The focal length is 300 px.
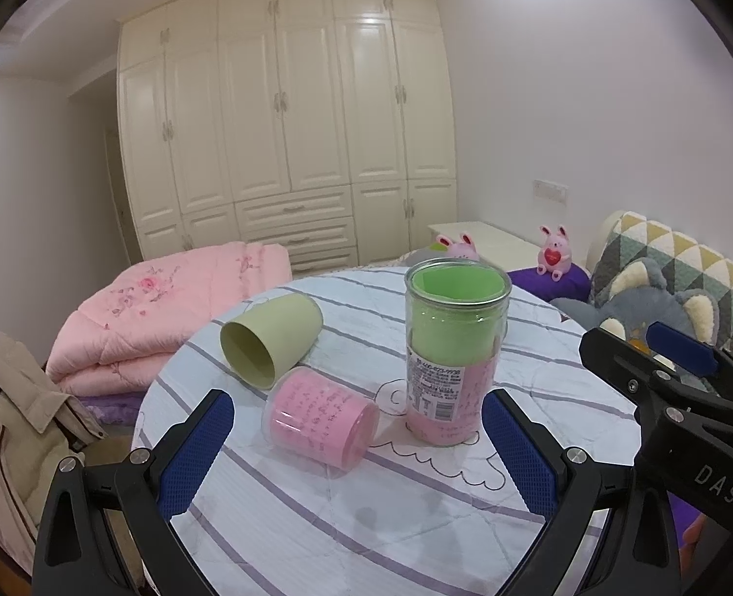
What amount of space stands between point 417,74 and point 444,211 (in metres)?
1.043

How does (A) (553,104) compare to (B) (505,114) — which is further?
(B) (505,114)

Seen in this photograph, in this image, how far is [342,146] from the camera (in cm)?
177.9

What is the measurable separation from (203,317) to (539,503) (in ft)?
2.968

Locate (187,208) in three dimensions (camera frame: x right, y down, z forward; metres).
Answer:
(-1.196, -0.613, 1.700)

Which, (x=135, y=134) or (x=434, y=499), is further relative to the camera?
(x=135, y=134)

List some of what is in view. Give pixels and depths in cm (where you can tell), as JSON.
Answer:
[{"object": "jacket", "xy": [15, 422]}, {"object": "folded pink quilt", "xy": [167, 311], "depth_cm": 79.1}, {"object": "short pink cup", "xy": [321, 425], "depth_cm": 18.4}, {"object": "round table", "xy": [363, 530], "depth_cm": 15.2}, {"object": "pale green cup", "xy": [269, 338], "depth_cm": 26.5}, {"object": "tall clear cup", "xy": [453, 355]}]

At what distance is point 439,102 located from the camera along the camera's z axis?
5.760 ft

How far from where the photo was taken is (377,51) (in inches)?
59.88

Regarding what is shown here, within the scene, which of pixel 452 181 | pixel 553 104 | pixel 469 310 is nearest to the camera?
pixel 469 310

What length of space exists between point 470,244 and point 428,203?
4.859ft

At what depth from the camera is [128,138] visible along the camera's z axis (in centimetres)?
135.4

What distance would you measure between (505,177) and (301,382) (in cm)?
169.8

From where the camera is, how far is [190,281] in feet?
3.334

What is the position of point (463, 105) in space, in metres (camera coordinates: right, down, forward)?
(0.661, -1.295, 1.646)

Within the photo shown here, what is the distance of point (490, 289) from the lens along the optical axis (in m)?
0.186

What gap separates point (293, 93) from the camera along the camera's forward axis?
1553 mm

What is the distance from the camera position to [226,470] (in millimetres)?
191
